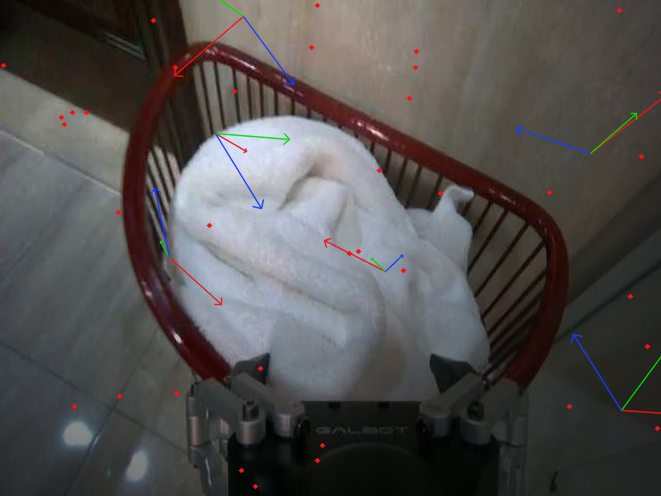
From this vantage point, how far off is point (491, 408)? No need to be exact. 13 cm.
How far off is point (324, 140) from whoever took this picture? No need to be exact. 33 cm.
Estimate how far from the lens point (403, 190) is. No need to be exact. 40 cm.
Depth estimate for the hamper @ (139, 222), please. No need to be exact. 25 cm.
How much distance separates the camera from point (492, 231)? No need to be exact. 37 cm.
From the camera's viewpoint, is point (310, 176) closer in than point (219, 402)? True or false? False.
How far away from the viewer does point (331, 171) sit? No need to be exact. 34 cm.
